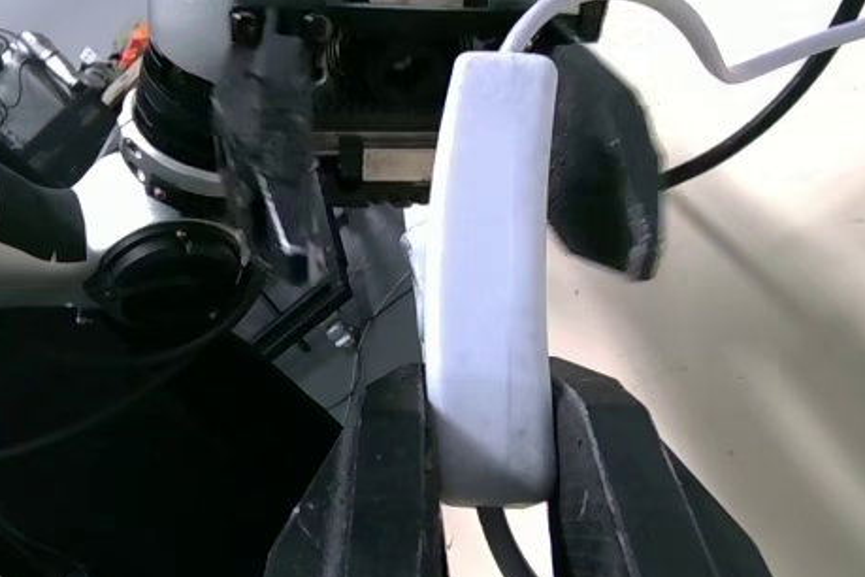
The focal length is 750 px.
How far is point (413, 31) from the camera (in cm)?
16.2
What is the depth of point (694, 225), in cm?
27.2
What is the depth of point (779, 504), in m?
0.19
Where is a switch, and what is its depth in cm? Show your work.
Location: (490, 296)
Endpoints: (419, 279), (545, 280)
Size in the image = sqrt((545 - 419)**2 + (280 - 279)**2) = 126 px
True size ~ 1.5 cm
Depth = focal length * true size / size in the image = 750 * 1.5 / 126 = 8.9 cm
